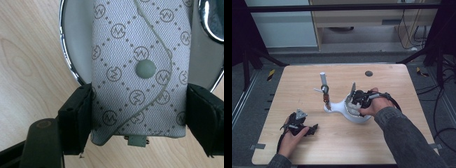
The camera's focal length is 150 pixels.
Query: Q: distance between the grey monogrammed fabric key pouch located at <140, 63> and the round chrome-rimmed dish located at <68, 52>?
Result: Approx. 6.2 cm
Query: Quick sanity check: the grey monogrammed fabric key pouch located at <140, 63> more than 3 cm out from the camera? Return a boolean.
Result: True
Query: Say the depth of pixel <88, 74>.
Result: Approx. 12.2 cm
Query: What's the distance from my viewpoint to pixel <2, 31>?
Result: Approx. 16.7 cm
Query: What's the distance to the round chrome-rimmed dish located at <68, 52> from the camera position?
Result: Approx. 11.9 cm
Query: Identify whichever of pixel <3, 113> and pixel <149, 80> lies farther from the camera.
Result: Pixel <3, 113>
